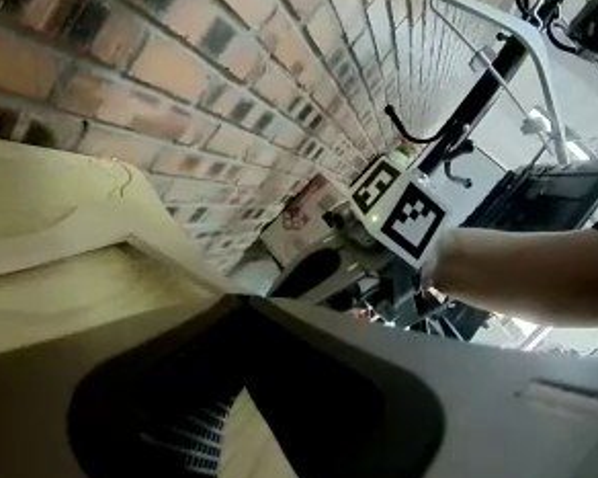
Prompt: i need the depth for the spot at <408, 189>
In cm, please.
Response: Maybe 25.4 cm.

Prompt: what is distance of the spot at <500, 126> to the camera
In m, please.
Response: 3.723 m or so.

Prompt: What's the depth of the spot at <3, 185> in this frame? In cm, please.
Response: The camera is 17.9 cm from the spot at <3, 185>.

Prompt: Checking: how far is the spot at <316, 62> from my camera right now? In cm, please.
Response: It's about 47.4 cm away.

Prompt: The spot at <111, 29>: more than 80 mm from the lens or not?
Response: Yep

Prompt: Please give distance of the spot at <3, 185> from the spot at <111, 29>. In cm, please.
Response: The distance is about 16.5 cm.

